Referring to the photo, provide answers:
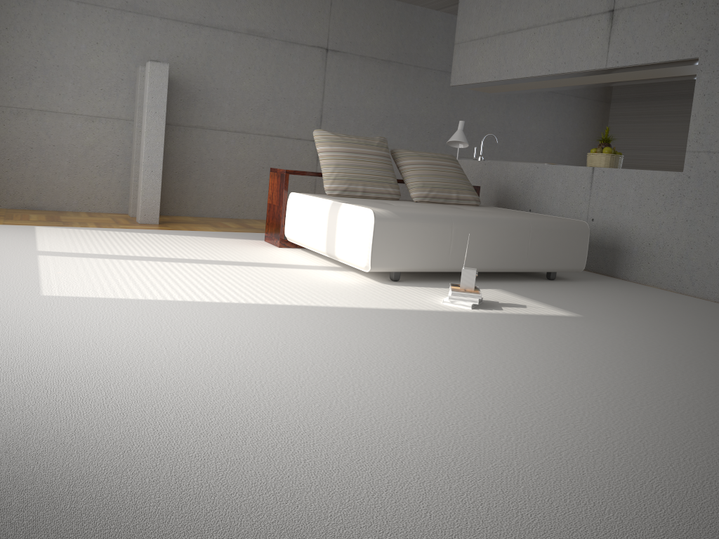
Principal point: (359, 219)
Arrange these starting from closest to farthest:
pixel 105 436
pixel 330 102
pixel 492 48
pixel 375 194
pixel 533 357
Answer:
pixel 105 436 → pixel 533 357 → pixel 375 194 → pixel 492 48 → pixel 330 102

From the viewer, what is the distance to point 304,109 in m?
8.18

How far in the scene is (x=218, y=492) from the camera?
4.89 feet

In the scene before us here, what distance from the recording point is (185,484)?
4.96 ft

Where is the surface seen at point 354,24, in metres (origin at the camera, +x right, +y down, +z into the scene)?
(-0.07, -2.64, 8.37)

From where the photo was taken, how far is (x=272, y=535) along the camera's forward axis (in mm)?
1339

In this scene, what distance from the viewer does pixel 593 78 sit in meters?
6.55

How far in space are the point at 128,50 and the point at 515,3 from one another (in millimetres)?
4463

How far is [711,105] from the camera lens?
5.03m

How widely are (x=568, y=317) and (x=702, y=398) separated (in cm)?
132

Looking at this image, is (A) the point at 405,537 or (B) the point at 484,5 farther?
(B) the point at 484,5

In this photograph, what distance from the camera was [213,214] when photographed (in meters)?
7.78

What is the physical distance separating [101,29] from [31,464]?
6.40 meters

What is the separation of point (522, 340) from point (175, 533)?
2.24 metres

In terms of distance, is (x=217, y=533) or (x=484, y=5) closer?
(x=217, y=533)

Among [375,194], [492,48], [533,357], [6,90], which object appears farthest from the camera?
[492,48]

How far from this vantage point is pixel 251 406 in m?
2.02

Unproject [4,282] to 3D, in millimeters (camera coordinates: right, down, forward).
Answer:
(-1936, 342, 3385)

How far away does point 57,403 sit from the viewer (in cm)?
190

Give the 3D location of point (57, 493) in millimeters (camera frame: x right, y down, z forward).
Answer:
(-693, 627, 1424)

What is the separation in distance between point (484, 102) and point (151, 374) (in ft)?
26.8

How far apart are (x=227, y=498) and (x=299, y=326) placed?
1.58 metres
